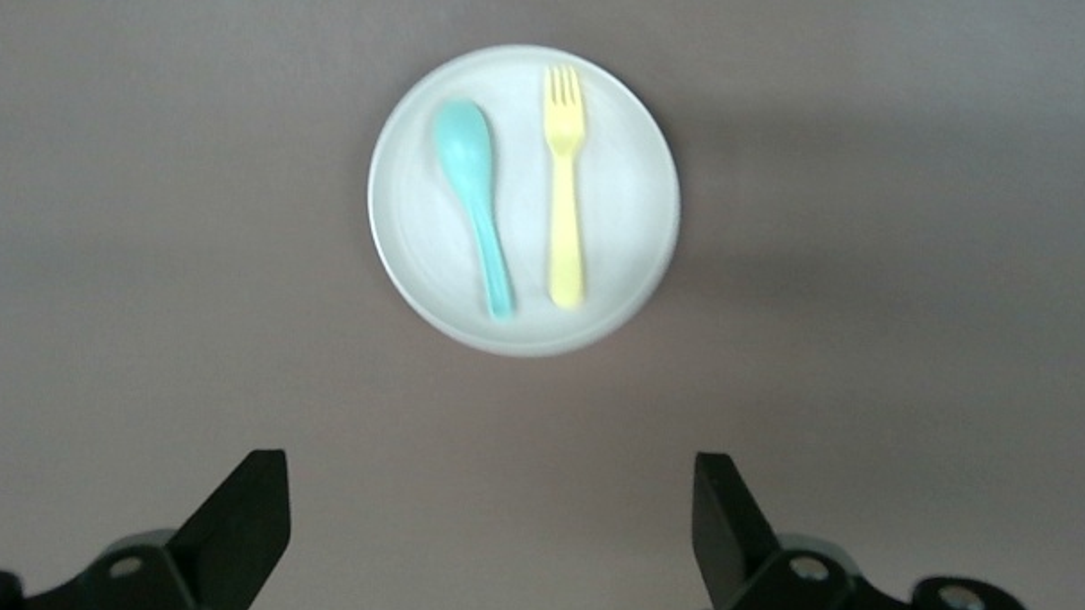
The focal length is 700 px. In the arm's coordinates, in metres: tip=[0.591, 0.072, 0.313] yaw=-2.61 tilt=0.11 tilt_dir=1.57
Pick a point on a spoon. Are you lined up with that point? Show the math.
Spoon: pixel (460, 128)
Going straight down, the gripper lands at: (543, 246)
Offset right in the image ≈ -0.051 m
Offset up in the image ≈ 0.080 m
Image right, in the arm's axes = (cos(yaw), sin(yaw)) = (cos(-2.61), sin(-2.61)) = (-0.862, -0.507)
Image up, in the arm's axes = (-sin(yaw), cos(yaw)) = (0.507, -0.862)
Move = offset right * image right + offset up * image up = -0.051 * (-0.862, -0.507) + 0.080 * (0.507, -0.862) = (0.085, -0.043) m
New position = tip + move = (0.591, 0.072) + (0.085, -0.043) = (0.676, 0.029) m
Length of the move = sqrt(0.085^2 + (-0.043)^2) = 0.095 m
Lined up (within 0.02 m)? 0.095 >= 0.02, so no
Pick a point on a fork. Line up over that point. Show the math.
Fork: pixel (562, 85)
Going straight down, the gripper lands at: (543, 246)
Offset right in the image ≈ 0.013 m
Offset up in the image ≈ 0.106 m
Image right, in the arm's axes = (cos(yaw), sin(yaw)) = (cos(-2.61), sin(-2.61)) = (-0.862, -0.507)
Image up, in the arm's axes = (-sin(yaw), cos(yaw)) = (0.507, -0.862)
Move = offset right * image right + offset up * image up = 0.013 * (-0.862, -0.507) + 0.106 * (0.507, -0.862) = (0.043, -0.098) m
New position = tip + move = (0.591, 0.072) + (0.043, -0.098) = (0.634, -0.026) m
Length of the move = sqrt(0.043^2 + (-0.098)^2) = 0.107 m
Lined up before the move (within 0.02 m)? 0.107 >= 0.02, so no
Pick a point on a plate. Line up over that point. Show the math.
Plate: pixel (626, 173)
Going straight down, the gripper lands at: (543, 246)
Offset right in the image ≈ 0.055 m
Offset up in the image ≈ 0.049 m
Image right, in the arm's axes = (cos(yaw), sin(yaw)) = (cos(-2.61), sin(-2.61)) = (-0.862, -0.507)
Image up, in the arm's axes = (-sin(yaw), cos(yaw)) = (0.507, -0.862)
Move = offset right * image right + offset up * image up = 0.055 * (-0.862, -0.507) + 0.049 * (0.507, -0.862) = (-0.023, -0.070) m
New position = tip + move = (0.591, 0.072) + (-0.023, -0.070) = (0.568, 0.002) m
Length of the move = sqrt((-0.023)^2 + (-0.070)^2) = 0.074 m
Lined up before the move (within 0.02 m)? 0.074 >= 0.02, so no
